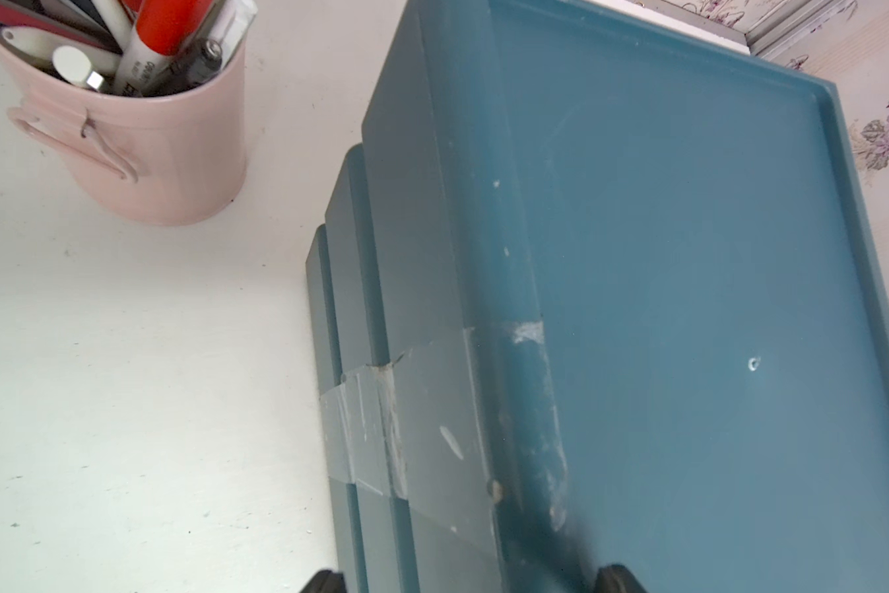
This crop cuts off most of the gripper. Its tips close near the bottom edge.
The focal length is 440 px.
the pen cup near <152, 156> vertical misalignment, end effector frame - 6.6 centimeters up.
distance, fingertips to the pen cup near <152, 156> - 21.8 centimeters.
